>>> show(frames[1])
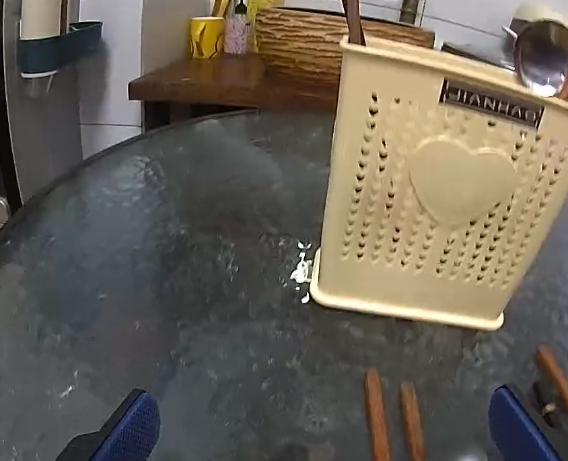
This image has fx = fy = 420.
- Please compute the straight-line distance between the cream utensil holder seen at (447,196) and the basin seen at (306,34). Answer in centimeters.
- 59.8 cm
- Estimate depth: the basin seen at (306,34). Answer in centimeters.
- 69.1 cm
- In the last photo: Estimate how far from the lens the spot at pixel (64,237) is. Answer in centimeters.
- 29.8 cm
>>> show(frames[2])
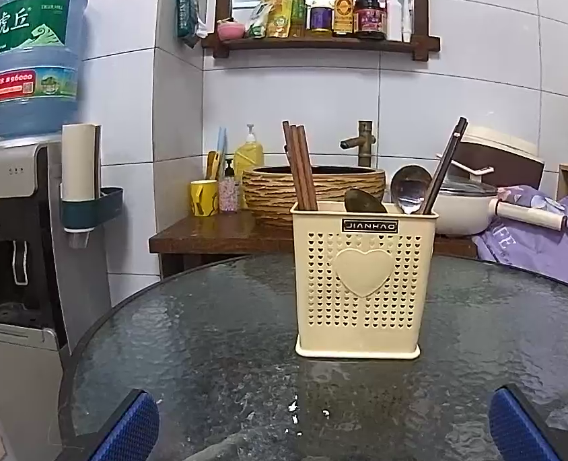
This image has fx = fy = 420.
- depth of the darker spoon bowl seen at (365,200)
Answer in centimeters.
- 38.4 cm
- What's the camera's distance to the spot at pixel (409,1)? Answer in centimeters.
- 121.9 cm
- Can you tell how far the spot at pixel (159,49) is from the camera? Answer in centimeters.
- 97.5 cm
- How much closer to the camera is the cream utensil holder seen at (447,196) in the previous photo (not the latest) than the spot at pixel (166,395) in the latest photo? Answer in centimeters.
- 15.3 cm
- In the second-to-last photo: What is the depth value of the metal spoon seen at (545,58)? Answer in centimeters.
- 19.6 cm
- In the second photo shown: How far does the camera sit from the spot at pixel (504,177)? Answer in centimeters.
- 106.1 cm
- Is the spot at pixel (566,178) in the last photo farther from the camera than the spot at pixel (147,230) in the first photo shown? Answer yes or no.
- Yes
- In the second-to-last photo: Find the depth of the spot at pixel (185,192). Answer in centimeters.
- 36.9 cm
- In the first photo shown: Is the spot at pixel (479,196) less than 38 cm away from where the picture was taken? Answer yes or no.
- Yes
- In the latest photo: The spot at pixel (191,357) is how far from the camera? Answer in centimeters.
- 42.7 cm
